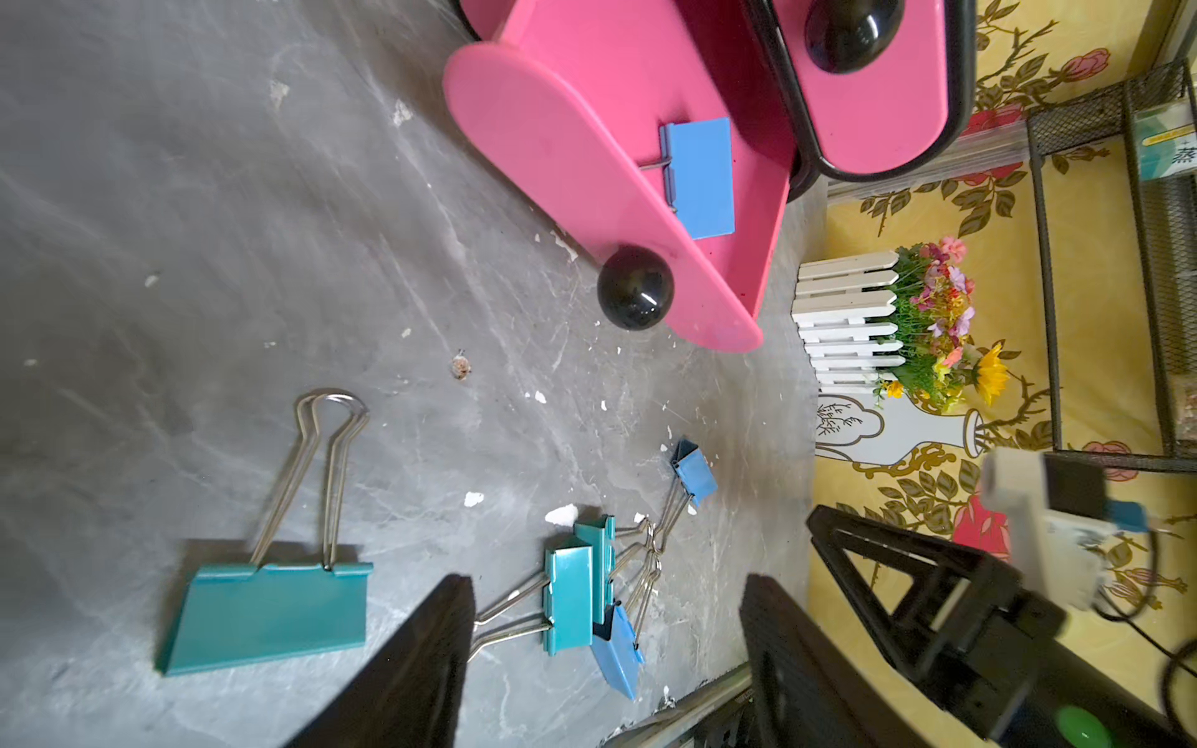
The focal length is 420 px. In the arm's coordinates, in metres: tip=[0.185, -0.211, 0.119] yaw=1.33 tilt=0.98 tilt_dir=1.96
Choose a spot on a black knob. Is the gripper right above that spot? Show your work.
Black knob: at (633, 276)
Spot straight below the gripper: (383, 506)
Error right in the picture ~ 0.048 m
Error up in the picture ~ 0.083 m
Picture right, in the arm's axes = (cos(yaw), sin(yaw)) = (cos(1.33), sin(1.33)) = (0.238, 0.971)
Picture up, in the arm's axes = (-sin(yaw), cos(yaw)) = (-0.971, 0.238)
Move = error right * picture right + error up * picture up = 0.048 * (0.238, 0.971) + 0.083 * (-0.971, 0.238) = (-0.069, 0.066) m
New position = tip + move = (0.185, -0.211) + (-0.069, 0.066) = (0.116, -0.145) m
Distance to move = sqrt((-0.069)**2 + 0.066**2) = 0.095 m
Lined up (within 0.02 m)? 0.095 >= 0.02, so no
